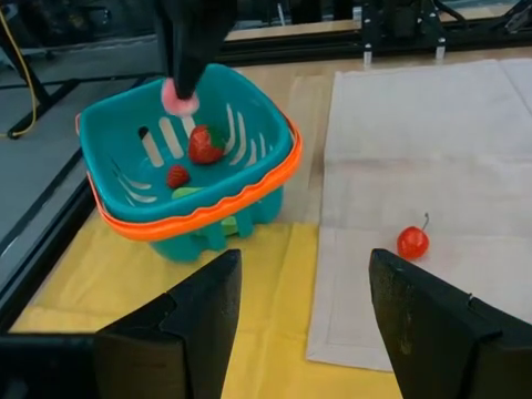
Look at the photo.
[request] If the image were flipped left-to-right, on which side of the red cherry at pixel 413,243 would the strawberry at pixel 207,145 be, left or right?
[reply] right
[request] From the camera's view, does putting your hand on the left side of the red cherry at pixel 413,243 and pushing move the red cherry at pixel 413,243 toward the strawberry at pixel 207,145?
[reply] no
